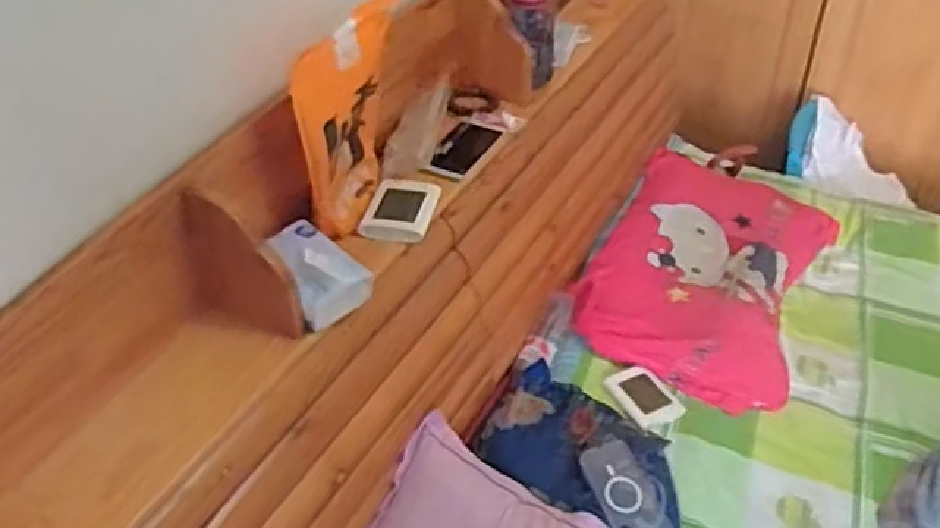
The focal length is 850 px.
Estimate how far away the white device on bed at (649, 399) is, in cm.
145.5
